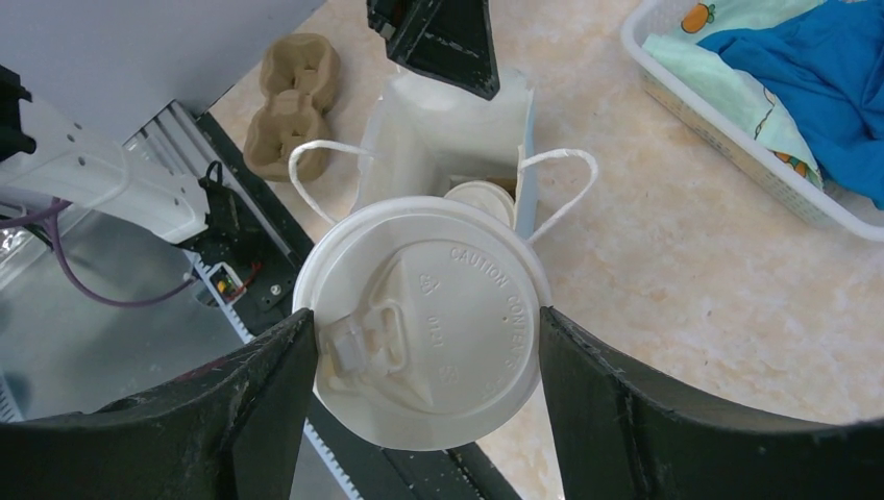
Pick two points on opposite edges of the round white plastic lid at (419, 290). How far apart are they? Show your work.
Actual span ≈ 8.3 cm
Edge pixels: (396, 199), (459, 445)
Apparent span = √((459 - 396)² + (445 - 199)²) = 254 px
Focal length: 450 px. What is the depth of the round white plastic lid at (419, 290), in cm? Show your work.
Depth = focal length × actual span / apparent span = 450 × 8.3 / 254 = 14.7 cm
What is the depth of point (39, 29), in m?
0.56
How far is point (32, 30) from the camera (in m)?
0.56
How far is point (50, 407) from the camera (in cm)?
65.3
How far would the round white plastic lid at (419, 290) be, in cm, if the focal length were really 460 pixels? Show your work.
Depth = focal length × actual span / apparent span = 460 × 8.3 / 254 = 15.0 cm
